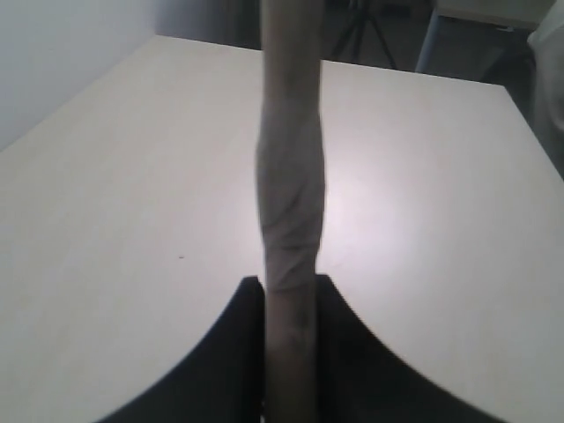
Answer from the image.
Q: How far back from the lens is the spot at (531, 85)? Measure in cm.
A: 87.5
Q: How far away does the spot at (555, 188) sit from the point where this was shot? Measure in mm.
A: 580
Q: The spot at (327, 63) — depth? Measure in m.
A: 0.865
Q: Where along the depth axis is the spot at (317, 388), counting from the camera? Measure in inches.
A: 3.6
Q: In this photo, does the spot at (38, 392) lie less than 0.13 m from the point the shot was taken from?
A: no
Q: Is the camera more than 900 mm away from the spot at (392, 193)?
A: no
